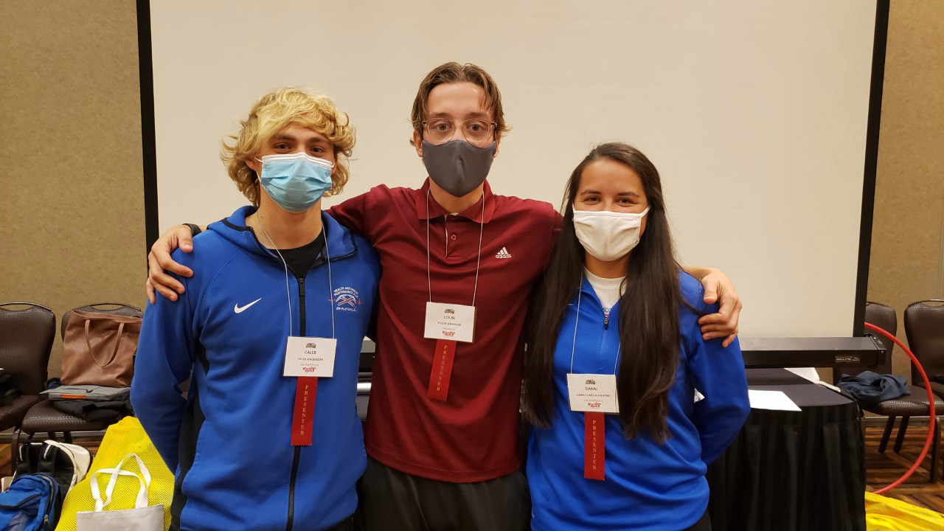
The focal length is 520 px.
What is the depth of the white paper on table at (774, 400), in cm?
199.0
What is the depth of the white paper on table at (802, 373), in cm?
251.6
